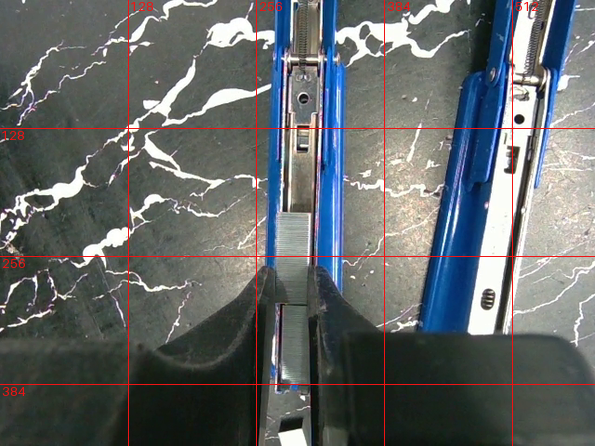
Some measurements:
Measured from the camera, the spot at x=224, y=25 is 18 centimetres away.
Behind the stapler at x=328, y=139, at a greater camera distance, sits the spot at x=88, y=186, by 3 centimetres.
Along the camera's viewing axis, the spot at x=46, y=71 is 20 centimetres out.
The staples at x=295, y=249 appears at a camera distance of 15 centimetres.
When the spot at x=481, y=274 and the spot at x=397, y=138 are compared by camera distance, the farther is the spot at x=397, y=138.
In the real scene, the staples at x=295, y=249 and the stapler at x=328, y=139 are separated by 5 centimetres, point to point.
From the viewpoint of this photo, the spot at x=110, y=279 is 20 centimetres away.
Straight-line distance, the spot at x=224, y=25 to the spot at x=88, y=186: 10 centimetres.
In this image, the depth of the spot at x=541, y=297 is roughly 18 centimetres.
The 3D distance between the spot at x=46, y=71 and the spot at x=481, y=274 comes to 22 centimetres.
